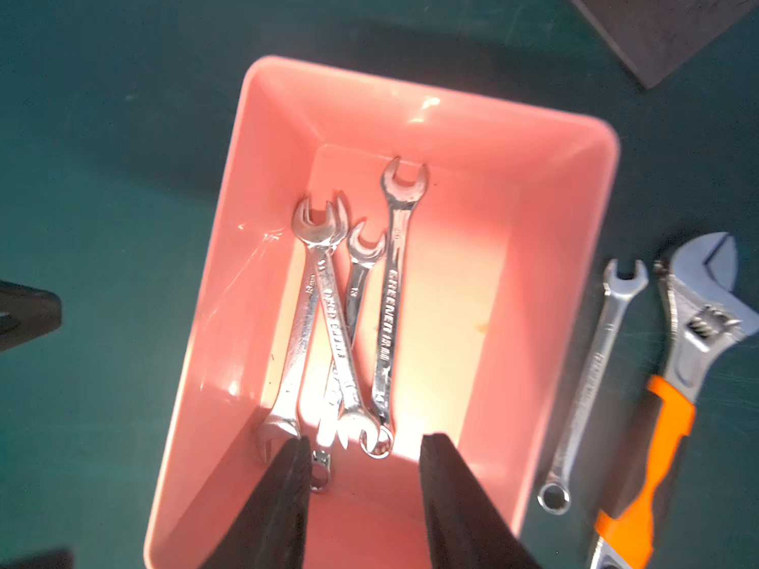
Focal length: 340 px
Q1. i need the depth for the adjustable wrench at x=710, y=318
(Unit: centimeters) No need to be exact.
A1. About 20 centimeters.

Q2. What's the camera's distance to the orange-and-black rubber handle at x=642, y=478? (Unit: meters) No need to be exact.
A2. About 0.20 meters.

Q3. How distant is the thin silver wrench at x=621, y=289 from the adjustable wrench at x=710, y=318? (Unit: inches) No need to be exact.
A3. About 2 inches.

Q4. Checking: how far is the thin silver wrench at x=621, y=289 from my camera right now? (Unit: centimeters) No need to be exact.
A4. About 20 centimeters.

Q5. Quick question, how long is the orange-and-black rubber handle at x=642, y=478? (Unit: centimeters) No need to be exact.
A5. About 10 centimeters.

